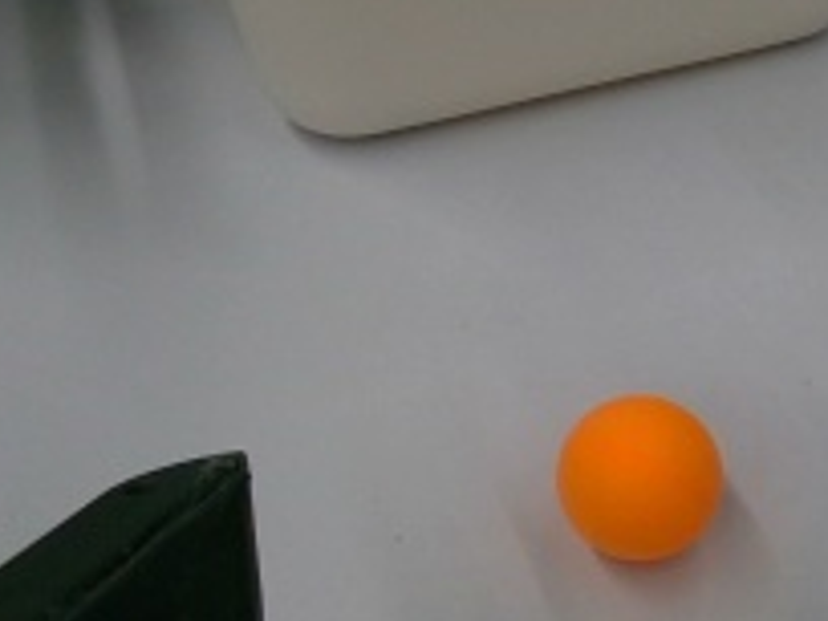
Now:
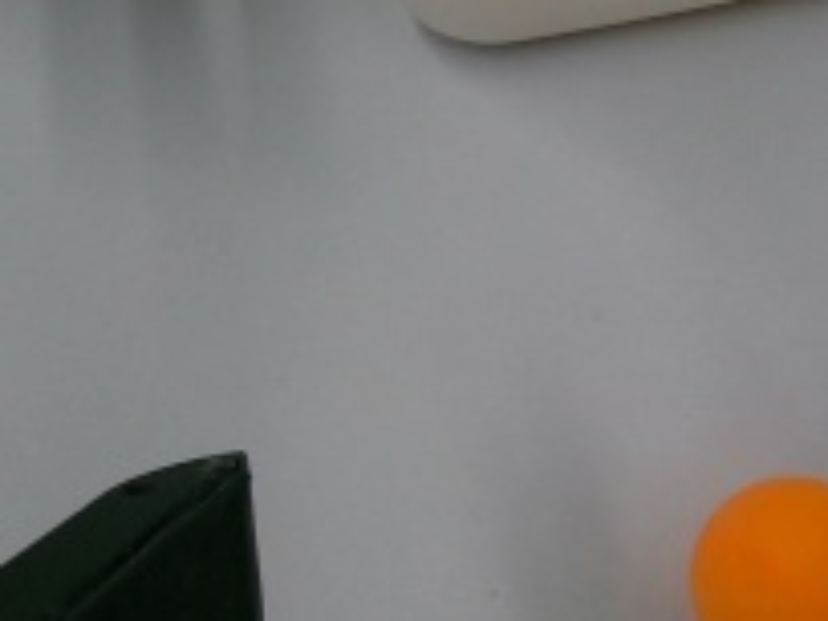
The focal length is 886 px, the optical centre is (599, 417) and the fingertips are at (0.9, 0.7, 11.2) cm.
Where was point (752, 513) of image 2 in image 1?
[601, 420]
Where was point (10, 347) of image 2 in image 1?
out of view
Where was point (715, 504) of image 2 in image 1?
[572, 425]
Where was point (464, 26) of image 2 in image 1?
[332, 120]
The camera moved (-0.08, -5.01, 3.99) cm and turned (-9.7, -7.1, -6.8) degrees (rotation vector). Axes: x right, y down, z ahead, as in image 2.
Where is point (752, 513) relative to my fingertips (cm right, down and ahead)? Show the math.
In image 1: (601, 420)
Lens distortion: small
Corrected for the turn = (601, 420) rotated by (9.7, 7.1, 6.8) degrees = (721, 275)
Parallax in y = 275 − 513 = -238 px
Pixels from centre = 275 − 417 = -142 px
Depth = (focal length × move down − pixels from centre × move ahead) / parallax = (886 × (-5.01) − (-142) × 3.99) / (-238) = (-4438.86 − (-566.58)) / (-238) = -3872.28 / (-238) = 16.3 cm
Right of the camera = (x − centre x) × depth / focal length = (752 − 599) × 16.3 / 886 = 2.8 cm
Down from the camera = (y − centre y) × depth / focal length = (513 − 417) × 16.3 / 886 = 1.8 cm
Offset = (right, down, depth) − fingertips = (2.8, 1.8, 16.3) − (0.9, 0.7, 11.2) = (1.9, 1.1, 5.1) cm
If I closed now, would that point be between the fingertips? no
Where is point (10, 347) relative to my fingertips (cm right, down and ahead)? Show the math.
In image 1: out of view, so can't triangulate
Depth ≈ 21.5 cm
Right of the camera = (x − centre x) × depth / focal length = (10 − 599) × 21.5 / 886 = -14.3 cm
Down from the camera = (y − centre y) × depth / focal length = (347 − 417) × 21.5 / 886 = -1.7 cm
Offset = (right, down, depth) − fingertips = (-14.3, -1.7, 21.5) − (0.9, 0.7, 11.2) = (-15.2, -2.4, 10.3) cm
If I closed now, would that point be between the fingertips? no
